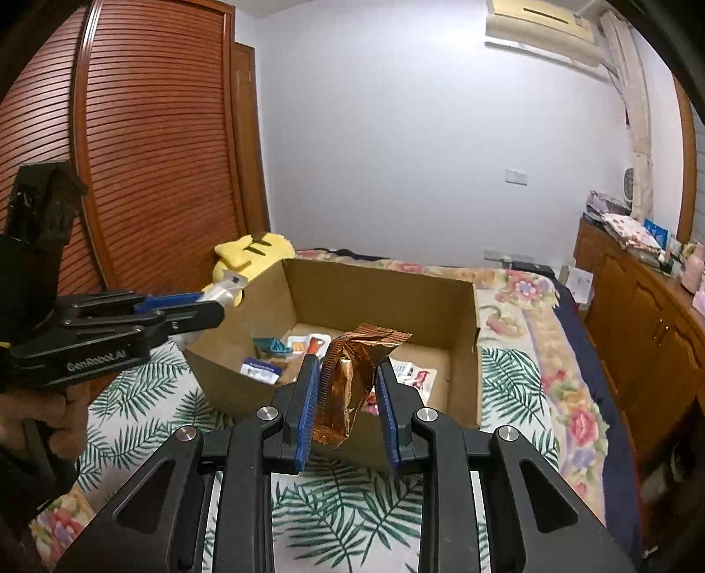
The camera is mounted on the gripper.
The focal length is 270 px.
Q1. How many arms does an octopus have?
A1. An octopus has eight arms.

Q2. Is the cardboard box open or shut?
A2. The cardboard box is open at the top.

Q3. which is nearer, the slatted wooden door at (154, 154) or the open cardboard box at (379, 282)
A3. Should be the open cardboard box.

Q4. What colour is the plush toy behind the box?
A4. The plush toy is yellow.

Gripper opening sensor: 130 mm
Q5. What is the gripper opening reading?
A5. The gripper opening reading is 130 mm.

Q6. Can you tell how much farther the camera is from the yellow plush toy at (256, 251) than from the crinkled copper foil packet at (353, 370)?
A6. Roughly 100.6 cm.

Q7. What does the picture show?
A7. A gripper holds a shiny wrapper near a cardboard box on a patterned bed, with another handheld gripper at the left and wooden furniture around the room.

